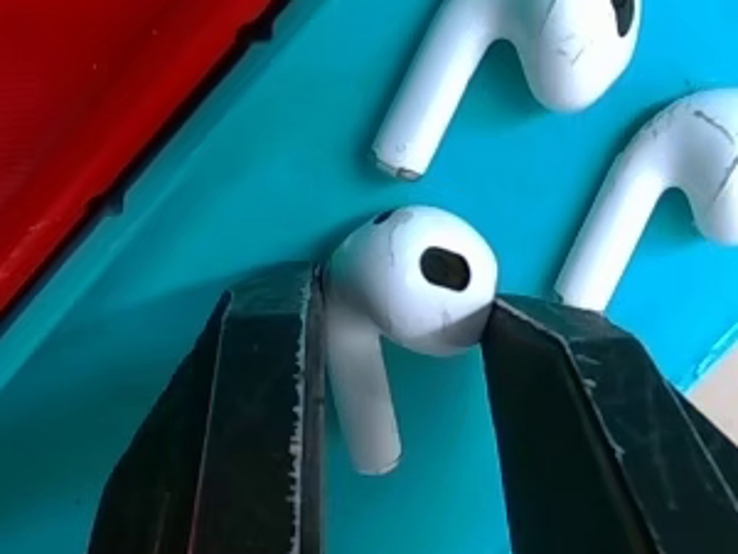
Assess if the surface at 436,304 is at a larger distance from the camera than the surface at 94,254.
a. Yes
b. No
a.

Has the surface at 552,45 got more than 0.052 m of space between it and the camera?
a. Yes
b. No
a.

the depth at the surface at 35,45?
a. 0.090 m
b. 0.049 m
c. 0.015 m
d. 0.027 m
a.

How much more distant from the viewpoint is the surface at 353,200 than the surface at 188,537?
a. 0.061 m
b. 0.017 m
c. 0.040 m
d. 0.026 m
c.

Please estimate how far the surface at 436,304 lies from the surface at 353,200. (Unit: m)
0.015 m.

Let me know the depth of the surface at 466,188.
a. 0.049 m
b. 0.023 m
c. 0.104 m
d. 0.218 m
c.

